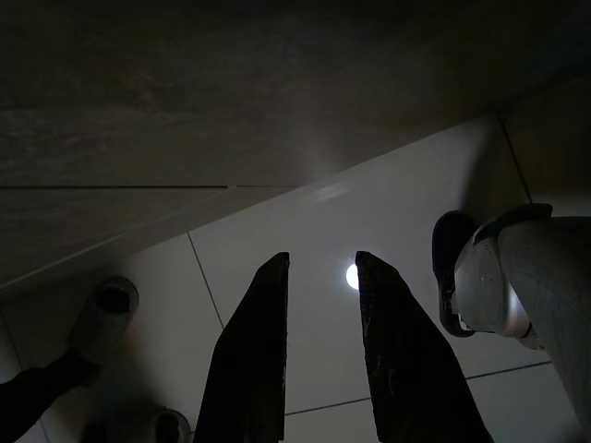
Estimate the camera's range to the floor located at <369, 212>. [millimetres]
619
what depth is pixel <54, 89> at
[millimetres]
89
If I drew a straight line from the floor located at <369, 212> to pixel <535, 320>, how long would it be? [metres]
0.423
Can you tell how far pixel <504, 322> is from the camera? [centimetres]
25.2
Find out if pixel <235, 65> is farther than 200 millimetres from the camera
No
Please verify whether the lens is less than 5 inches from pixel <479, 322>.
No
